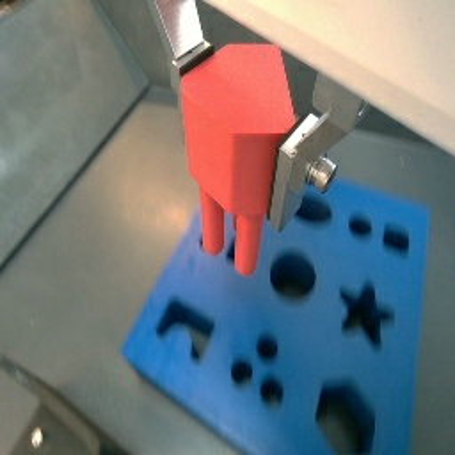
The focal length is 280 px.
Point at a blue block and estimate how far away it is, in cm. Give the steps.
Location: (315, 351)
Endpoints: (146, 304), (417, 328)
Size in the image = sqrt((417 - 146)**2 + (328 - 304)**2) = 272 px
Actual size ~ 24.0 cm
Distance = focal length * actual size / size in the image = 280 * 24.0 / 272 = 24.7 cm
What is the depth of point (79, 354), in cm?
31.1
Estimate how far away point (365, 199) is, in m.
0.296
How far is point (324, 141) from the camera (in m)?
0.100
